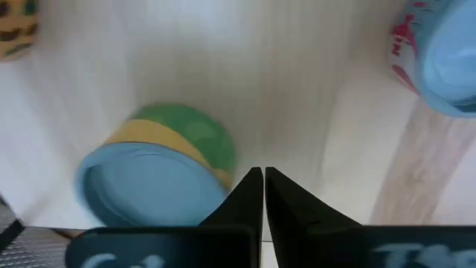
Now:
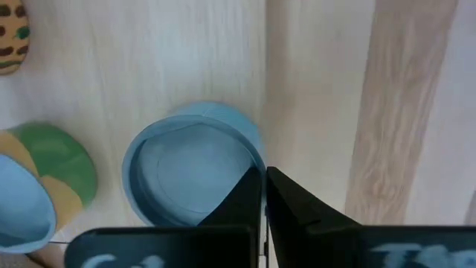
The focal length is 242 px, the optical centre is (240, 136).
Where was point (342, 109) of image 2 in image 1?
[399, 93]
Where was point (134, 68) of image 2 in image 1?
[176, 54]
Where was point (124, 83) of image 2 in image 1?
[162, 72]
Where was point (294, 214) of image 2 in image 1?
on the gripper
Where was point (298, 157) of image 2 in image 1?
[341, 143]
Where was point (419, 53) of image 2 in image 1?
out of view
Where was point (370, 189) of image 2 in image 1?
[411, 174]
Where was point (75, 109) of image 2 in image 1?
[102, 101]
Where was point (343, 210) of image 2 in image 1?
[378, 193]
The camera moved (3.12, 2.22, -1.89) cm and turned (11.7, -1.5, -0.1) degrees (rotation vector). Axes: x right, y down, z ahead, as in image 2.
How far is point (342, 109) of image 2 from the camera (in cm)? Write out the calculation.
Same point in image 1: (399, 93)
Lens distortion: small
Corrected for the turn = (399, 93) rotated by (-11.7, 1.5, 0.1) degrees = (406, 143)
Parallax in x = 406 - 342 = 64 px
Pixels from centre = 406 - 240 = 166 px
Depth = (focal length * move right - pixels from centre * move ahead) / parallax = (242 * 3.12 - 166 * (-1.89)) / 64 = (755.04 - (-313.74)) / 64 = 1068.78 / 64 = 16.7 cm
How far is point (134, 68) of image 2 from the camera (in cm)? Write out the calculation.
Same point in image 1: (176, 54)
Lens distortion: small
Corrected for the turn = (176, 54) rotated by (-11.7, 1.5, 0.1) degrees = (186, 106)
Parallax in x = 186 - 134 = 52 px
Pixels from centre = 186 - 240 = -54 px
Depth = (focal length * move right - pixels from centre * move ahead) / parallax = (242 * 3.12 - (-54) * (-1.89)) / 52 = (755.04 - 102.06) / 52 = 652.98 / 52 = 12.6 cm
